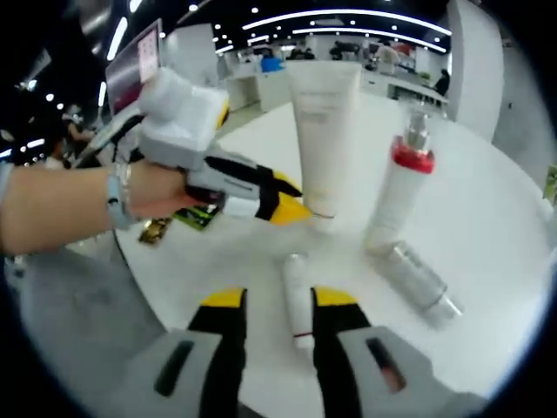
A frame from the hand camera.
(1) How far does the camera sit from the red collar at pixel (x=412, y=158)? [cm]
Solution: 10.4 centimetres
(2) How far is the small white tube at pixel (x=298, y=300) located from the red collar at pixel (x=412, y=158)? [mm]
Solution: 150 millimetres
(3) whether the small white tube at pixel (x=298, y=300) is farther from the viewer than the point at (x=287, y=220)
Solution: nope
